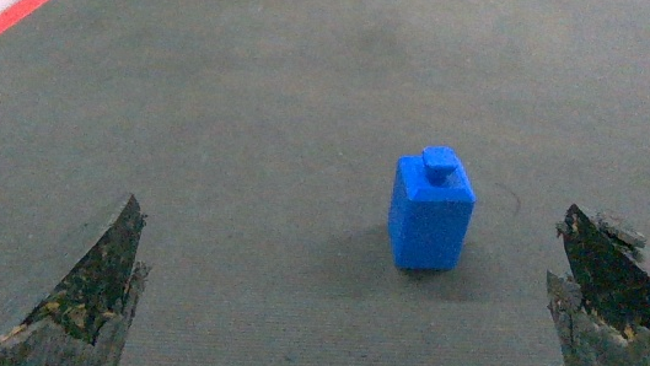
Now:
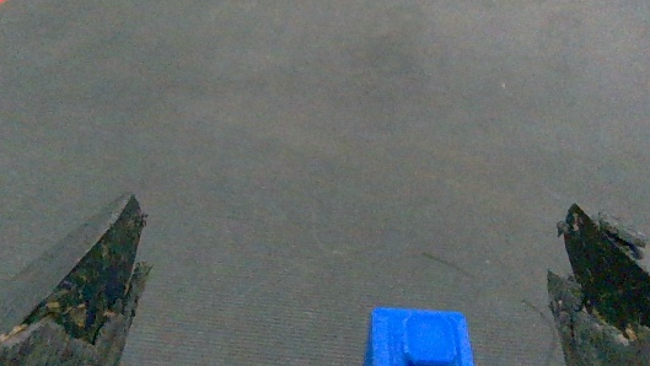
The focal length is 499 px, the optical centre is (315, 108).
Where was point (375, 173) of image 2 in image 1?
[378, 114]
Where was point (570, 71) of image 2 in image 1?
[519, 52]
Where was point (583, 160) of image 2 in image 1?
[532, 104]
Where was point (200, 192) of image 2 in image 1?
[245, 128]
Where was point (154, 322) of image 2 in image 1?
[229, 201]
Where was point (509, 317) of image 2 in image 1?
[487, 190]
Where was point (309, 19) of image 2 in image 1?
[307, 18]
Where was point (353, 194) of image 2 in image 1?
[364, 126]
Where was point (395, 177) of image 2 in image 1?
[394, 116]
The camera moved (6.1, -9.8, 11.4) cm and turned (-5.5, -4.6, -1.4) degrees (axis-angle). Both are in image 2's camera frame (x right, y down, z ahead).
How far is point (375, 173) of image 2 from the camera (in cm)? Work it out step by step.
Match in image 1: (378, 114)
Lens distortion: small
Without the rotation = (378, 114) rotated by (5.5, 4.6, 1.4) degrees = (420, 68)
Disparity in y = 68 − 173 = -105 px
Pixels from centre = 68 − 108 = -40 px
Depth = (focal length × move down − pixels from centre × move ahead) / disparity = (499 × (-9.8) − (-40) × 11.4) / (-105) = (-4890.2 − (-456)) / (-105) = -4434.2 / (-105) = 42.2 cm
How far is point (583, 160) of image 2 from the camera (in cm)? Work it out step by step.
Match in image 1: (532, 104)
Lens distortion: small
Without the rotation = (532, 104) rotated by (5.5, 4.6, 1.4) degrees = (583, 61)
Disparity in y = 61 − 160 = -99 px
Pixels from centre = 61 − 108 = -47 px
Depth = (focal length × move down − pixels from centre × move ahead) / disparity = (499 × (-9.8) − (-47) × 11.4) / (-99) = (-4890.2 − (-535.8)) / (-99) = -4354.4 / (-99) = 44.0 cm
